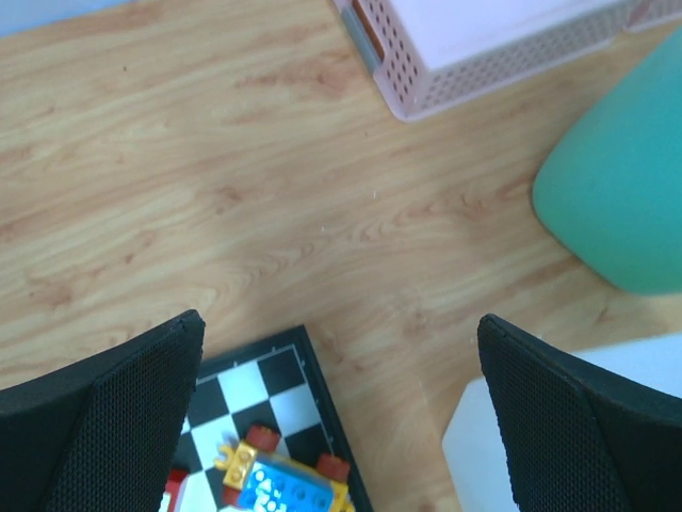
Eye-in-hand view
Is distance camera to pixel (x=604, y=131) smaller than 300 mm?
no
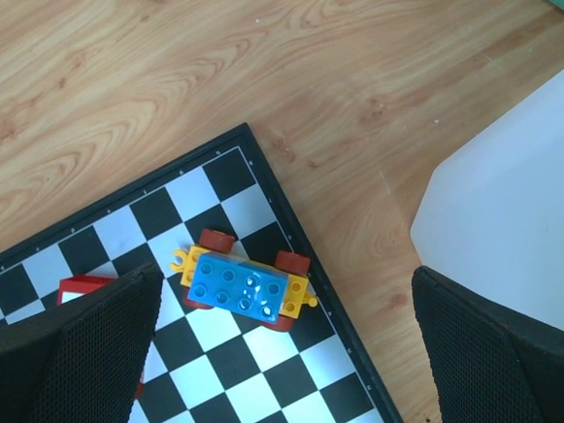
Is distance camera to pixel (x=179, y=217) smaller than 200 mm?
no
